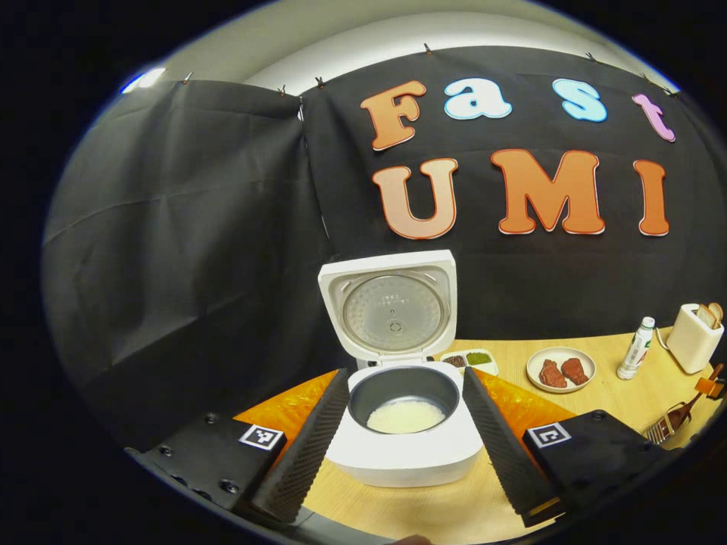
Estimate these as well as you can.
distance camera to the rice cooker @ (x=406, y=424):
0.398 m.
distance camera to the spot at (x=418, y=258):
0.387 m.
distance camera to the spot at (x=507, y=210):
0.612 m.
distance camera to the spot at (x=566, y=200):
0.489 m.
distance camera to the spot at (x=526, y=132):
0.485 m.
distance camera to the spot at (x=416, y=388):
0.462 m.
